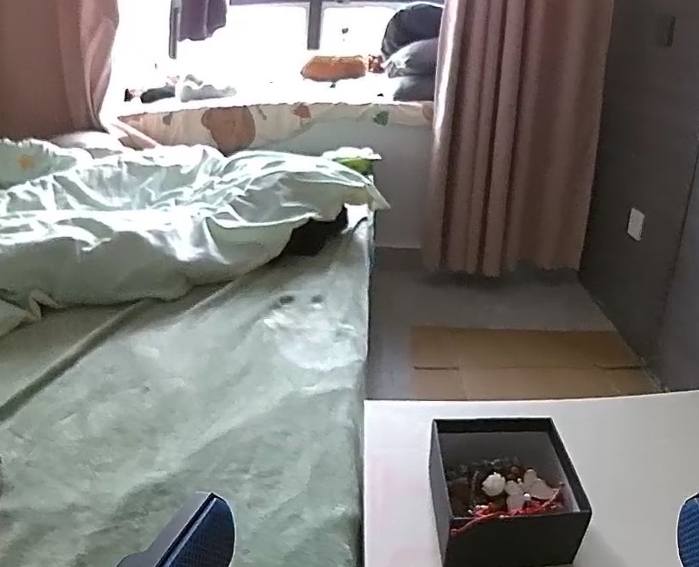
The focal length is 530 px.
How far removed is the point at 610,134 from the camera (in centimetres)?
160.3

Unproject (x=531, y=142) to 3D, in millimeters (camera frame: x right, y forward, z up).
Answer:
(592, 1674, 487)

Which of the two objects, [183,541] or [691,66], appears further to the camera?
[691,66]

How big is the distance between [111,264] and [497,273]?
1387 mm

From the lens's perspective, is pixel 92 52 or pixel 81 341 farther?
pixel 92 52

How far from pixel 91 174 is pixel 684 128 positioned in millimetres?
1475

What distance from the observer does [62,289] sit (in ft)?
2.450

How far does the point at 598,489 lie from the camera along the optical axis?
0.395 m

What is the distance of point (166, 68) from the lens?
96.68 inches

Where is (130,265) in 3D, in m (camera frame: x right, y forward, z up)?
(-0.332, 0.756, 0.033)

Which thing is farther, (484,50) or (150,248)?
(484,50)

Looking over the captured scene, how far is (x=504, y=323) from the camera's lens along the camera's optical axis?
160.9 cm

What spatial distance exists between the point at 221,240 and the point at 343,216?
28.9cm

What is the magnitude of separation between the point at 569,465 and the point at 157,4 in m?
2.776

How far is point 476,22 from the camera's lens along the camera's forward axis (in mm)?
1514

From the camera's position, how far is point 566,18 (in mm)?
1505

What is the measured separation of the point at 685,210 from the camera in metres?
1.146

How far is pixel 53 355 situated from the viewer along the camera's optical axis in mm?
621

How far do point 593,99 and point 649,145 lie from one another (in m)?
0.378

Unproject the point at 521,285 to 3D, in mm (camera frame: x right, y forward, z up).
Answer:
(624, 1879, -3)

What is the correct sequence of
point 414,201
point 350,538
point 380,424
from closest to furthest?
point 350,538 → point 380,424 → point 414,201

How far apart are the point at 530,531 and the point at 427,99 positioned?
1.709 meters

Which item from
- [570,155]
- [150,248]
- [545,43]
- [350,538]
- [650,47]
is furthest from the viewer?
[570,155]
